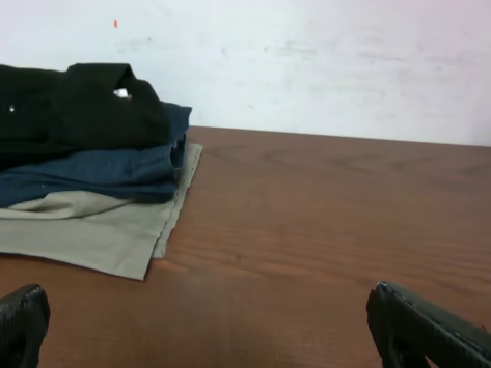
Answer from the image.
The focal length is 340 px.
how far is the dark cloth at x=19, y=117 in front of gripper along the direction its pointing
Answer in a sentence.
Counting only the direction the gripper points, the dark cloth at x=19, y=117 is ahead of the jaw tips by 268 mm.
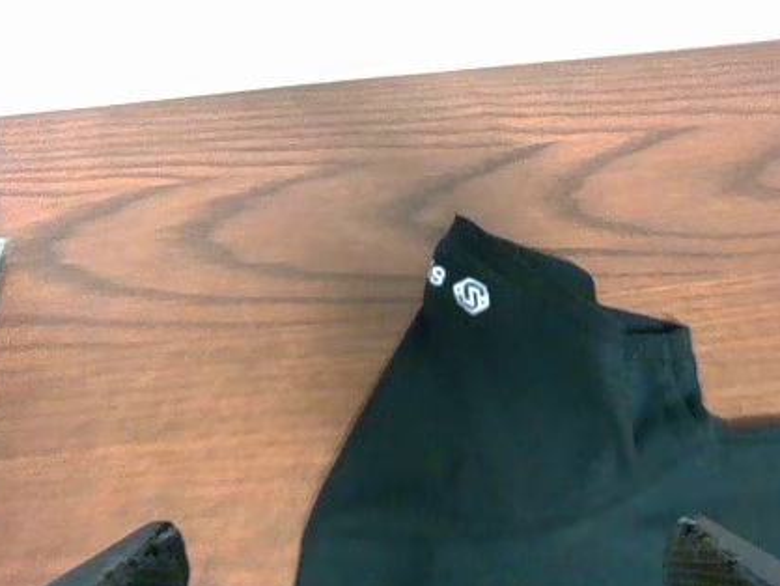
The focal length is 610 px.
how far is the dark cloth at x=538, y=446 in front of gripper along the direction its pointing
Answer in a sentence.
Counting only the direction the gripper points, the dark cloth at x=538, y=446 is ahead of the jaw tips by 163 mm.
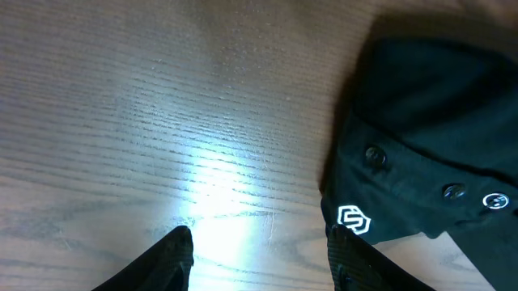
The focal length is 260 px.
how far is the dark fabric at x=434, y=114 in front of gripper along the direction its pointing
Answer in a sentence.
Counting only the direction the gripper points, the dark fabric at x=434, y=114 is ahead of the jaw tips by 69 mm.
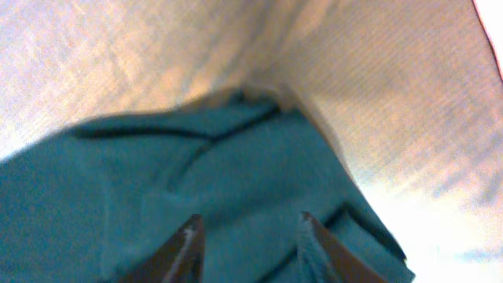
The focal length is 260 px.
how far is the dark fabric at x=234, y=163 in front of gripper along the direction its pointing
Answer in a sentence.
Counting only the direction the gripper points, the dark fabric at x=234, y=163 is ahead of the jaw tips by 122 mm.
